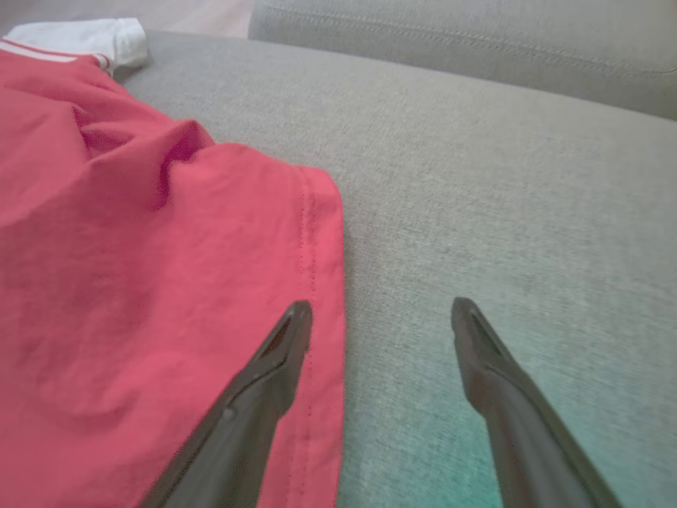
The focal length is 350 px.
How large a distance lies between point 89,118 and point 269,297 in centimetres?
16.5

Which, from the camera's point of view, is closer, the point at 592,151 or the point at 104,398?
the point at 104,398

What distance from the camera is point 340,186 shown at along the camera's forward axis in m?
0.187

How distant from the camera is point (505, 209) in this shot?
0.168 meters

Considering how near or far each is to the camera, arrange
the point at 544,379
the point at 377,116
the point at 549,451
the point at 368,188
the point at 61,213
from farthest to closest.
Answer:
the point at 377,116 > the point at 368,188 > the point at 61,213 > the point at 544,379 > the point at 549,451

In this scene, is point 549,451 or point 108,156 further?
point 108,156

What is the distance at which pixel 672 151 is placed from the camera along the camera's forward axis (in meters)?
0.192

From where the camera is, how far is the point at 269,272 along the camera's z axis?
0.464 ft

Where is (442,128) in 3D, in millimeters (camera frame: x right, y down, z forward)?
(64, -77, 214)

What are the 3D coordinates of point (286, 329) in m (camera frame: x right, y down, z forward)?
(-0.014, 0.021, 0.096)

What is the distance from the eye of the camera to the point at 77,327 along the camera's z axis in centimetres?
13.8

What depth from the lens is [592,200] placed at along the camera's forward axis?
16.8 cm

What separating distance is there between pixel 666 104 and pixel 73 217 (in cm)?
52.3

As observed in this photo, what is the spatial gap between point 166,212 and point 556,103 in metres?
0.251

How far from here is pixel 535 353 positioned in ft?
0.407

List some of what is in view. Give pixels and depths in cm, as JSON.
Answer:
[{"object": "garment", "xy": [100, 247], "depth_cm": 14.9}]

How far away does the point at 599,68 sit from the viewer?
1.131ft

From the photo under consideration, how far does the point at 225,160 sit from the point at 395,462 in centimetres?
13.5
